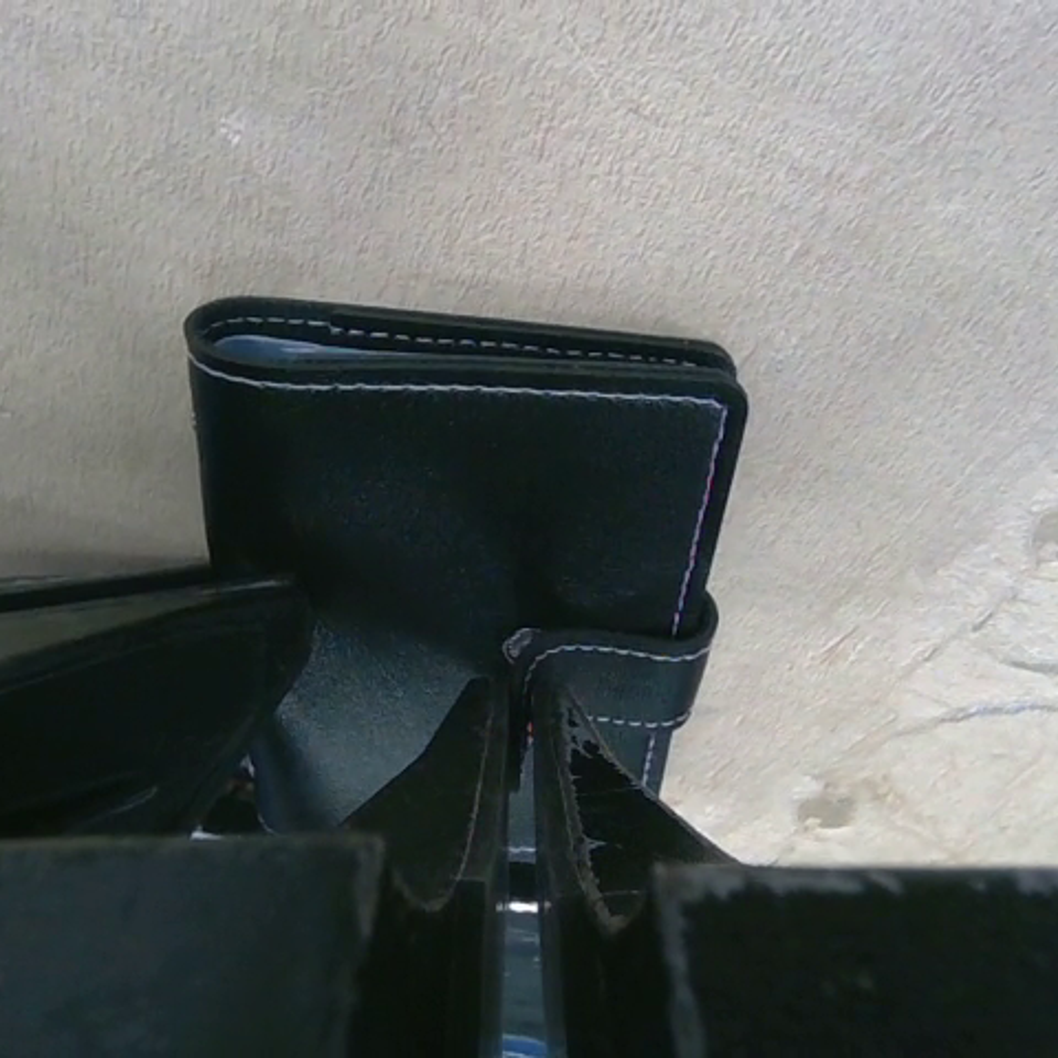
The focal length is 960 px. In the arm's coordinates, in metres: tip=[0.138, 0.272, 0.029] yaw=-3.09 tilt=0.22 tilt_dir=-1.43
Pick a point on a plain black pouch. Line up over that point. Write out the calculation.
Plain black pouch: at (470, 468)
Where the gripper would land: (527, 662)
Offset right in the image: about -0.007 m
Offset up in the image: about 0.036 m
Image right, in the arm's axes = (cos(yaw), sin(yaw)) = (cos(-3.09), sin(-3.09)) = (-0.999, -0.052)
Image up, in the arm's axes = (-sin(yaw), cos(yaw)) = (0.052, -0.999)
Move = offset right * image right + offset up * image up = -0.007 * (-0.999, -0.052) + 0.036 * (0.052, -0.999) = (0.009, -0.036) m
Goal = tip + move = (0.138, 0.272) + (0.009, -0.036) = (0.147, 0.236) m
Length of the move = sqrt(0.009^2 + (-0.036)^2) = 0.037 m
Already lined up (within 0.02 m)? 0.037 >= 0.02, so no
